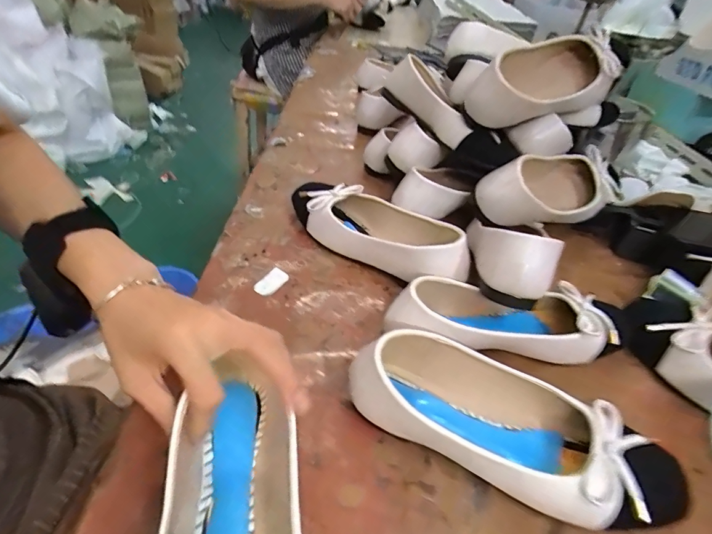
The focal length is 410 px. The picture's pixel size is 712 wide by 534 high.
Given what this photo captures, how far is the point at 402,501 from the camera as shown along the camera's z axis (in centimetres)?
27.4

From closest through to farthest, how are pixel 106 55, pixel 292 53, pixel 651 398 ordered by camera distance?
pixel 651 398 → pixel 292 53 → pixel 106 55

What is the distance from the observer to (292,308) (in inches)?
15.80

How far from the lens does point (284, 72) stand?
4.460ft

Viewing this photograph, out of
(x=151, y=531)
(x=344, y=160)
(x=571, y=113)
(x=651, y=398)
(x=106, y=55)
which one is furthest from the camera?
(x=106, y=55)

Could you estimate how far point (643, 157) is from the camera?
26.80 inches

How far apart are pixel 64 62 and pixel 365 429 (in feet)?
7.903

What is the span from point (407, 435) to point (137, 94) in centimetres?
248.7

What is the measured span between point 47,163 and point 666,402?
1.840 feet

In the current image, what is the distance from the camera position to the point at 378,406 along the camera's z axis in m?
0.287

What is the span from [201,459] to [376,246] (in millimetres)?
247

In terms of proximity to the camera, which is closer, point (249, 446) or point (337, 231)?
point (249, 446)

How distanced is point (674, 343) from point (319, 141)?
58.5 centimetres

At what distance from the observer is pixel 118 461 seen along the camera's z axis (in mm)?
271

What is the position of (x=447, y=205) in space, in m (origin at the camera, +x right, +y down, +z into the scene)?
(0.106, -0.072, 0.471)

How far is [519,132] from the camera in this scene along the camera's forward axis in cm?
47.2

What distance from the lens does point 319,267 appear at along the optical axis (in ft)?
1.474

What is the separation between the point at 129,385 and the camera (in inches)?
10.35

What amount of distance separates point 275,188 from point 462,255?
0.990ft

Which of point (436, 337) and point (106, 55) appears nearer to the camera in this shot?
point (436, 337)

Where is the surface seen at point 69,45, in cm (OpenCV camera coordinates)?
(-136.1, -105.4, 192.7)

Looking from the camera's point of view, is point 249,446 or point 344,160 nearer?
point 249,446

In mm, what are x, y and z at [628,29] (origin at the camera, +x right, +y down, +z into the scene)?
(352, -308, 524)
